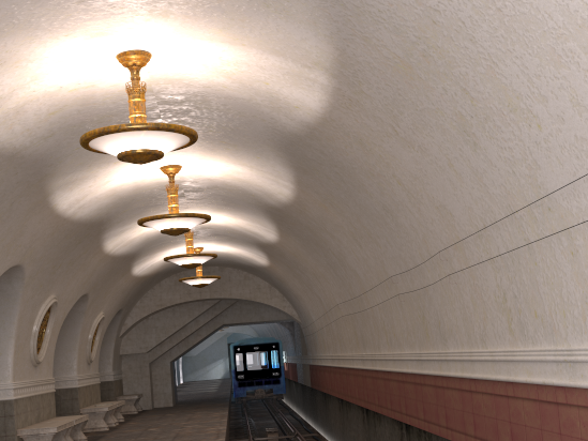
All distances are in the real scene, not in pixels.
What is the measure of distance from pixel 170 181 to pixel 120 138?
5.16 m

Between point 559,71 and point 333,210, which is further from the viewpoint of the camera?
point 333,210

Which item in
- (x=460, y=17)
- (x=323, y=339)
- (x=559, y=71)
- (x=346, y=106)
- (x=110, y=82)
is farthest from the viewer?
(x=323, y=339)

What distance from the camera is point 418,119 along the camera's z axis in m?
7.27

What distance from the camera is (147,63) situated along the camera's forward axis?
858 centimetres

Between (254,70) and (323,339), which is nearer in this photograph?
(254,70)

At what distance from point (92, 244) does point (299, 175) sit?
5723 mm

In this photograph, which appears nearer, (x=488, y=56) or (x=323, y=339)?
(x=488, y=56)

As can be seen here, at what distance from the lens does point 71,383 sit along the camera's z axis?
66.3 ft

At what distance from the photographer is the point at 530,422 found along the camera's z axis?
714 centimetres

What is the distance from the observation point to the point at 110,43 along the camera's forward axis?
7.93m

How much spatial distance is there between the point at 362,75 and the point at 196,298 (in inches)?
801

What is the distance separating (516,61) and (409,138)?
2506 mm

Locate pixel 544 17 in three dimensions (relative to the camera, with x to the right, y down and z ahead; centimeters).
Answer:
(123, -99, 474)

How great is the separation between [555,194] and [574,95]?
39.0 inches

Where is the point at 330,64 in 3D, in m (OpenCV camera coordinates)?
(0.29, -1.22, 7.53)

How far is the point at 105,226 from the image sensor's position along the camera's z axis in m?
15.7

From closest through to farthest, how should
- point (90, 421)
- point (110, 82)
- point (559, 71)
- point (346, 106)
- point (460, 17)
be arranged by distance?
1. point (559, 71)
2. point (460, 17)
3. point (346, 106)
4. point (110, 82)
5. point (90, 421)

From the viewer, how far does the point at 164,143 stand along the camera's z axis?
26.4 ft

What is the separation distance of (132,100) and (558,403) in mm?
4290

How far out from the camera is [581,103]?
4948 millimetres

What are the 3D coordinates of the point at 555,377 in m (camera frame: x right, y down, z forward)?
(1.79, 1.08, 6.49)

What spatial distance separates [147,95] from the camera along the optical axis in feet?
31.4
